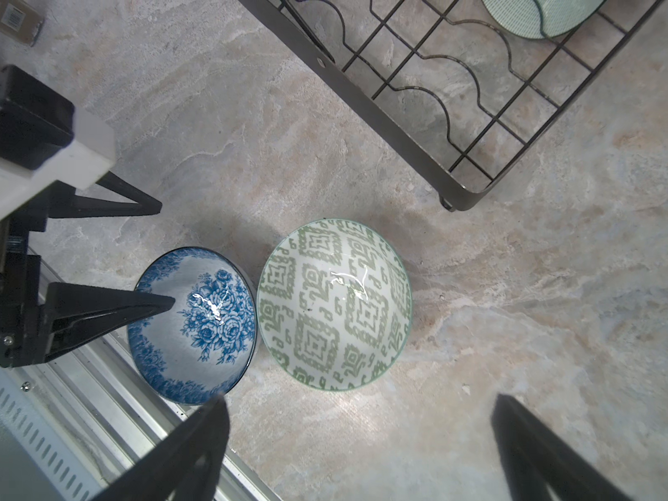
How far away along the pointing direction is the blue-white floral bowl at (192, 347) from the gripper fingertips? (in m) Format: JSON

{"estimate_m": 0.139}

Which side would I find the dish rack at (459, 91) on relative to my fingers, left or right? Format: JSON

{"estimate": "right"}

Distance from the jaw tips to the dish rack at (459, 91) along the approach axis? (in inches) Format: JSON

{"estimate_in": 8.9}

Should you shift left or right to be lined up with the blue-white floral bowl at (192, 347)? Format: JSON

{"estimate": "left"}

